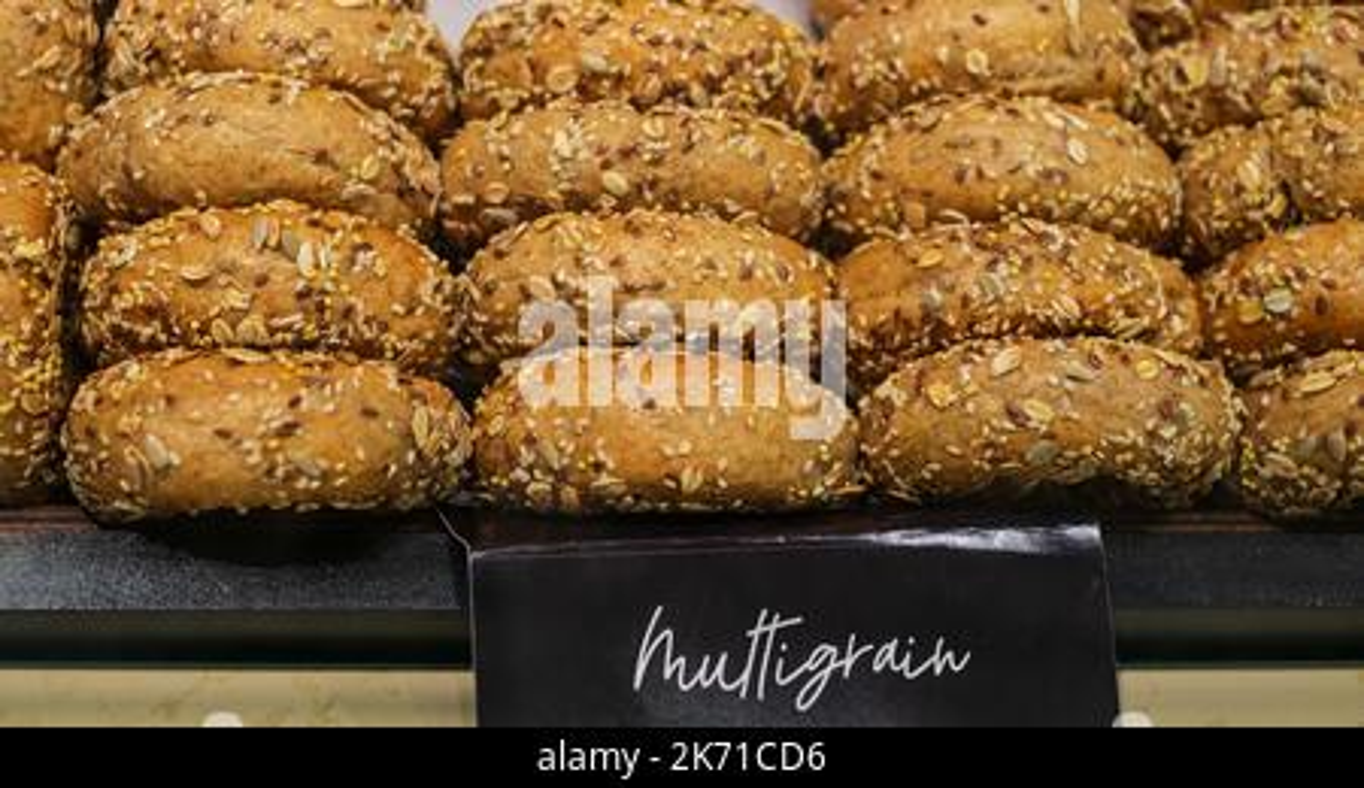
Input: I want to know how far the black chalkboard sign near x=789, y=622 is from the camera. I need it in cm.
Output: around 63.1 cm
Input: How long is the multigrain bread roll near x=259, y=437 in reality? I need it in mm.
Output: around 102 mm
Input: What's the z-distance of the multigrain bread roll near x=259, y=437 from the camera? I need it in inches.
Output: around 24.1 in
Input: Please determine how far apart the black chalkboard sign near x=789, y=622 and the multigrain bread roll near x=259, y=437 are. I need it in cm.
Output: around 14.3 cm
